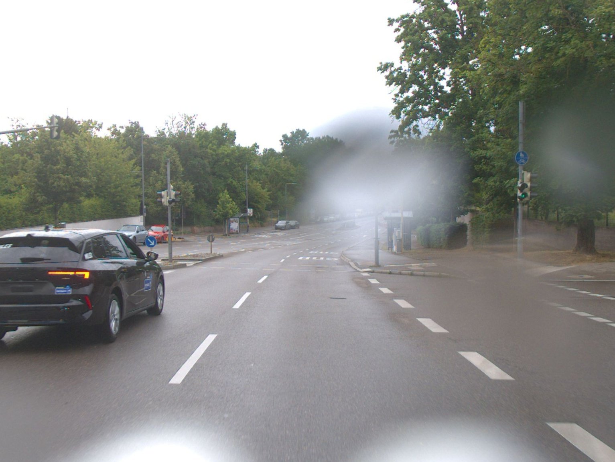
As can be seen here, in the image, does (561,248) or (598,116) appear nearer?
(598,116)

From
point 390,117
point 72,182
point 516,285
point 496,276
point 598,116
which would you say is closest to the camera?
point 516,285

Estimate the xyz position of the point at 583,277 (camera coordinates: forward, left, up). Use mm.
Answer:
(19442, -8223, -1321)

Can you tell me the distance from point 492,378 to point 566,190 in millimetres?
18341

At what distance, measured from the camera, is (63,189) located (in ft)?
133

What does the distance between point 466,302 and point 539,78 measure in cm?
1164

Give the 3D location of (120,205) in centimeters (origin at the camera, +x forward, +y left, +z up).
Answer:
(6649, 1929, 250)

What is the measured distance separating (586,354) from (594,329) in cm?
223

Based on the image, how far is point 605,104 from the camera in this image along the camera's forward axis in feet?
67.8

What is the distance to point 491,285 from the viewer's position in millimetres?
17939

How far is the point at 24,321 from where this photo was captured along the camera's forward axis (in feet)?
22.0

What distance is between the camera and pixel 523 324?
10766 mm

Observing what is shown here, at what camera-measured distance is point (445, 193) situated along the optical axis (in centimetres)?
4354

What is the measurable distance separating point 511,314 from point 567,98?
43.4 feet

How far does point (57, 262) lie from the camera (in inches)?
277

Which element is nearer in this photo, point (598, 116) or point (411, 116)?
point (598, 116)

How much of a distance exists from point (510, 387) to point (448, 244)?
38282mm

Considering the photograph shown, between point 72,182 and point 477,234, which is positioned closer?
point 477,234

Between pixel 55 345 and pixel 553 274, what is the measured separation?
54.6ft

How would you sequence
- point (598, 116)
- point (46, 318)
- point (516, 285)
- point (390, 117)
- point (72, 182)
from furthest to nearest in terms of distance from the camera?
point (72, 182) > point (390, 117) > point (598, 116) > point (516, 285) > point (46, 318)

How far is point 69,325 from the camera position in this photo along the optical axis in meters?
6.78

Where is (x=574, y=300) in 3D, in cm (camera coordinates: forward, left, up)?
(1417, -578, -143)

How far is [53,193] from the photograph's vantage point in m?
41.2
